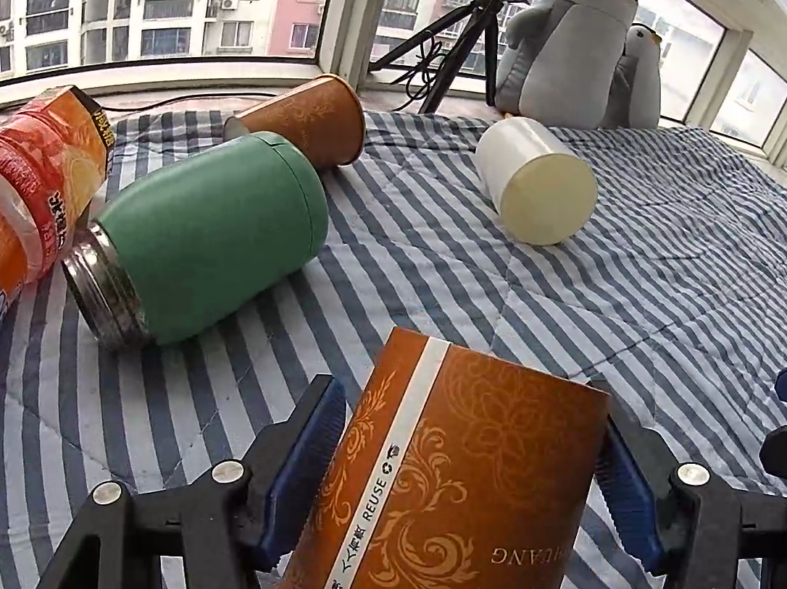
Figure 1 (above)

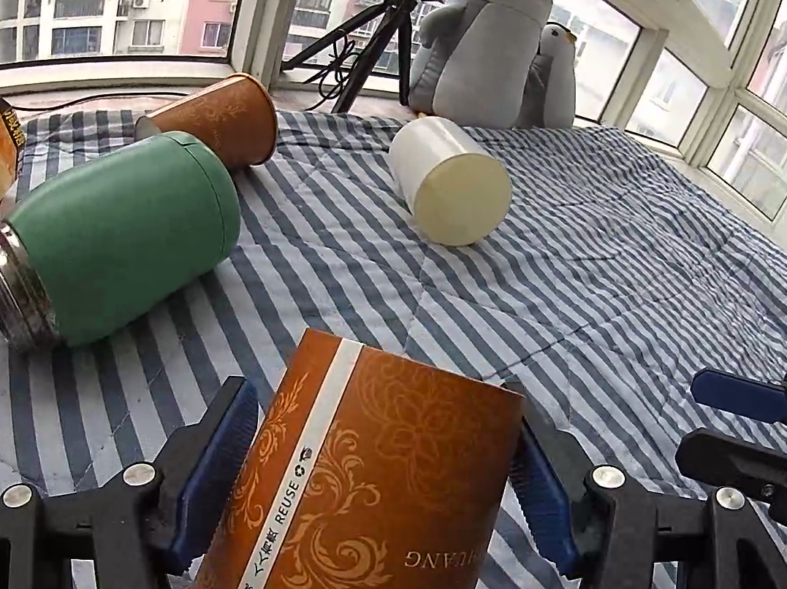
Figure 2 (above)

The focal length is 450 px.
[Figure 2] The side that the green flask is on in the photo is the left.
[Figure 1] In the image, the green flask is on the left.
